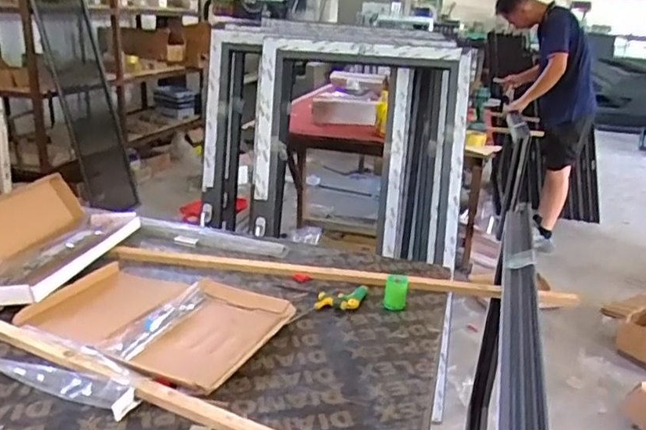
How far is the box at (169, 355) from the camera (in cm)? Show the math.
Endpoints: (13, 322), (295, 308)
Real size ≈ 51.1 cm
Apparent size = √((295 - 13)² + (322 - 308)²) = 282 px
Focal length ≈ 570 px
Depth = focal length × real size / apparent size = 570 × 51.1 / 282 = 103.3 cm
